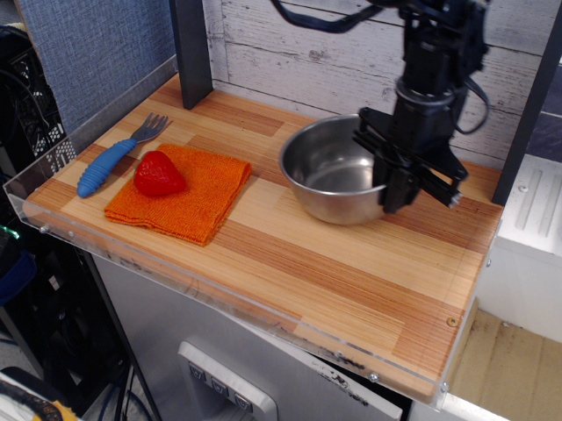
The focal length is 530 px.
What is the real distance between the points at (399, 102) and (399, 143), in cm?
3.2
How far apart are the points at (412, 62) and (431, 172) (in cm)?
8.9
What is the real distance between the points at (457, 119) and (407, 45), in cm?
7.5
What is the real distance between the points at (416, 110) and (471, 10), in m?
0.078
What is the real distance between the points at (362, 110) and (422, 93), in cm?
7.3
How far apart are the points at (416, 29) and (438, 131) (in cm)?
7.5
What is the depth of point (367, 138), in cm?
42.8
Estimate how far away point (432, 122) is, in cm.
37.2
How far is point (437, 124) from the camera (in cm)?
38.0
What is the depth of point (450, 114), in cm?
38.3
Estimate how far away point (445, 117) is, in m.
0.380
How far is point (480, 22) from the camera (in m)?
0.319
